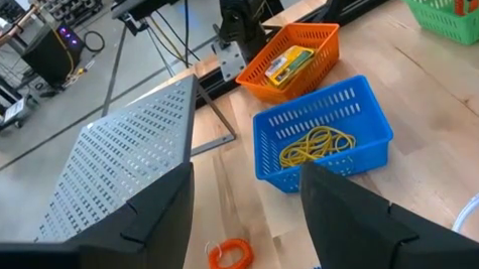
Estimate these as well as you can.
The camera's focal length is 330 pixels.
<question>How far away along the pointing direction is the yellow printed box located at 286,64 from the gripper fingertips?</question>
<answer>0.411 m</answer>
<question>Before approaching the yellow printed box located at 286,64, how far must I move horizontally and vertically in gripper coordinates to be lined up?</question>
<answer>right 0.093 m and down 0.042 m</answer>
